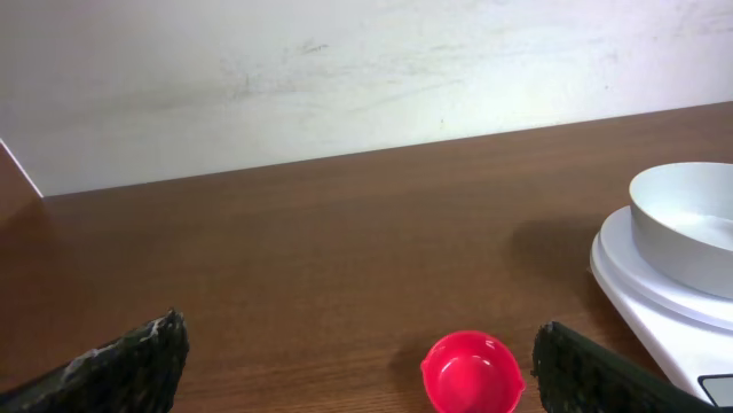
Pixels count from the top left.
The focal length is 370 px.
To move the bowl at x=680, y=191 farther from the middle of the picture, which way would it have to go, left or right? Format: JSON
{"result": "right"}
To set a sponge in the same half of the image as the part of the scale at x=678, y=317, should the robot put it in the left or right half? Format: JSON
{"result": "right"}
